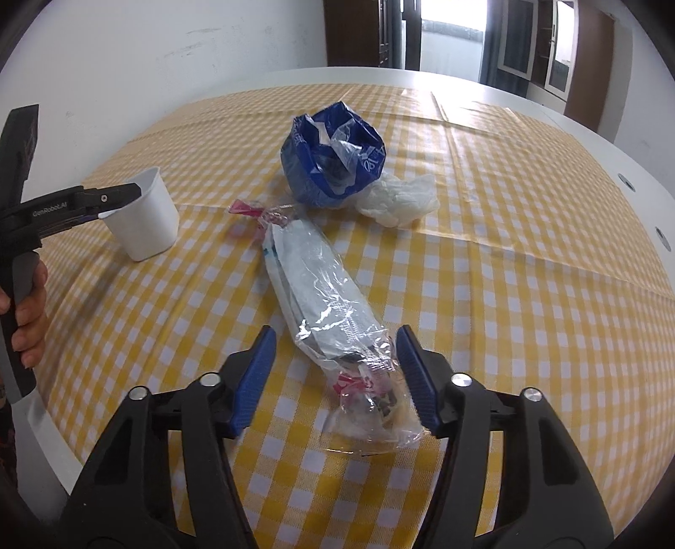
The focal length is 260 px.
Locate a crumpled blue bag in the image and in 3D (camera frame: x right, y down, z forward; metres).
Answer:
[333,156], at (-0.002, -0.078, 0.170)

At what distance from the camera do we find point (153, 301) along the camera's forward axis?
159mm

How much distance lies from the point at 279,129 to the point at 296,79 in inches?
17.36

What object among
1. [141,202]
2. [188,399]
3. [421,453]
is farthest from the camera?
[141,202]

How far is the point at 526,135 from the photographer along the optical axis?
1.101ft

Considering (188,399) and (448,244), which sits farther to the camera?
(448,244)

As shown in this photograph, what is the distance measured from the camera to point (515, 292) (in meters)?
0.15

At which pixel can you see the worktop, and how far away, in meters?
(527,211), 0.200 meters

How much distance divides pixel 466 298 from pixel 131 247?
0.27m

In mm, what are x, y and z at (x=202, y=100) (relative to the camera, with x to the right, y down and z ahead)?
(-416, -523, 599)

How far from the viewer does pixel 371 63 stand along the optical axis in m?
1.62

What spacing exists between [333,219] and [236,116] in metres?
0.37

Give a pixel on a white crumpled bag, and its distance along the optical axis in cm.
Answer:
(396, 198), 16.9 cm

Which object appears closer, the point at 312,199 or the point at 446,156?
the point at 312,199

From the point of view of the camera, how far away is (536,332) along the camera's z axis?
0.420ft

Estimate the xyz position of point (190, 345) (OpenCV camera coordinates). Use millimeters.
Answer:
(-91, 48, 138)

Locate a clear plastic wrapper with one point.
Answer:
(325, 304)

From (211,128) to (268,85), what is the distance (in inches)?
13.44

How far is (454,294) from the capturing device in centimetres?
15.1

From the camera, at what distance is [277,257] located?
145mm

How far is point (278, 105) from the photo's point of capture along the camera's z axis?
0.42 m
